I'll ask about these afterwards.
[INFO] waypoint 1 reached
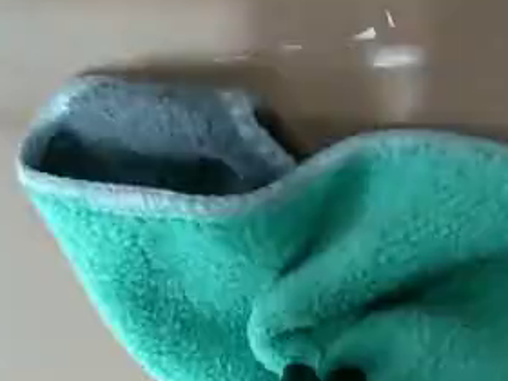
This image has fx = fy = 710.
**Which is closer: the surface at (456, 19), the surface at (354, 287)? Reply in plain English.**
Of the surface at (456, 19) and the surface at (354, 287), the one in front from the camera's view is the surface at (456, 19).

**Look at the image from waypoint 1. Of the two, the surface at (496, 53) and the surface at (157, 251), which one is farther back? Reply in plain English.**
Between the surface at (496, 53) and the surface at (157, 251), the more distant from the lens is the surface at (157, 251).

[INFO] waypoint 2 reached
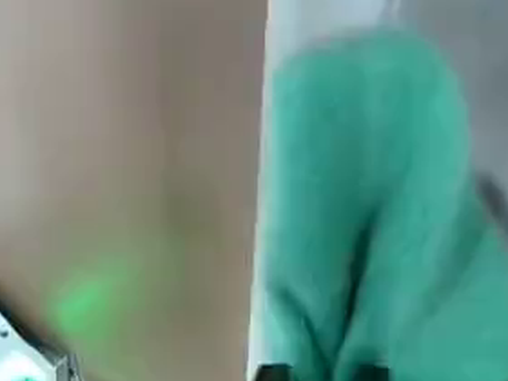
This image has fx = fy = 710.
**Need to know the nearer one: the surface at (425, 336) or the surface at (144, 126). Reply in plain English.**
Of the surface at (425, 336) and the surface at (144, 126), the camera is closer to the surface at (425, 336).

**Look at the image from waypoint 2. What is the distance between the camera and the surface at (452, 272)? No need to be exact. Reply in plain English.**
Relative to the camera, the surface at (452, 272) sits at a depth of 154 mm.

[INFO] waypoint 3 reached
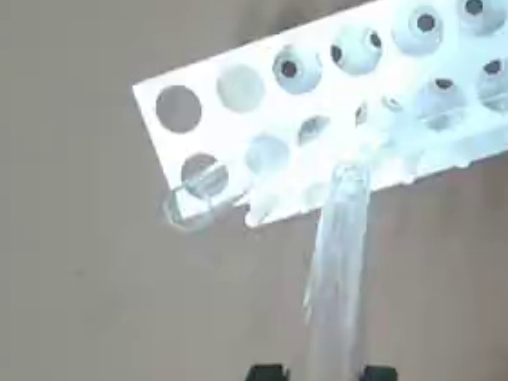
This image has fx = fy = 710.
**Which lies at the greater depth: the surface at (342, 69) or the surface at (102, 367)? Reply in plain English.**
Of the pair the surface at (342, 69) and the surface at (102, 367), the one farther out is the surface at (102, 367).

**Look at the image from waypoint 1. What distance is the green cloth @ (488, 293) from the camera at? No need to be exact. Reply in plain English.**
The camera's distance to the green cloth @ (488, 293) comes out to 134 mm.

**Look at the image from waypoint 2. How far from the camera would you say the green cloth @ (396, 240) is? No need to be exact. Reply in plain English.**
The image puts the green cloth @ (396, 240) at a depth of 152 mm.

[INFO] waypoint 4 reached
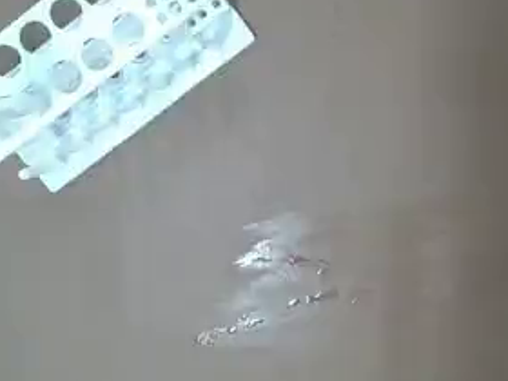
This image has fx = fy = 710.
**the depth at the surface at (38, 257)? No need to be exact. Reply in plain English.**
The camera is separated from the surface at (38, 257) by 648 mm.

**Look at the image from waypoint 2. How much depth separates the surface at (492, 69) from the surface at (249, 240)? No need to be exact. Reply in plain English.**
The camera's distance to the surface at (249, 240) is greater than its distance to the surface at (492, 69) by 124 mm.

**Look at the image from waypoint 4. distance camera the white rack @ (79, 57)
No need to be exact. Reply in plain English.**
The depth of the white rack @ (79, 57) is 507 mm.

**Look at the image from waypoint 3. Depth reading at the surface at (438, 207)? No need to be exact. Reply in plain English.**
The range from the camera to the surface at (438, 207) is 407 mm.

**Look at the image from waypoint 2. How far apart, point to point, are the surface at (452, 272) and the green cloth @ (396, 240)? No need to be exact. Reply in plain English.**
The real-world distance between the surface at (452, 272) and the green cloth @ (396, 240) is approximately 16 mm.

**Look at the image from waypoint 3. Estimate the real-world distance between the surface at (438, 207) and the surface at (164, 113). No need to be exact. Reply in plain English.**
A string stretched from the surface at (438, 207) to the surface at (164, 113) would measure 170 mm.

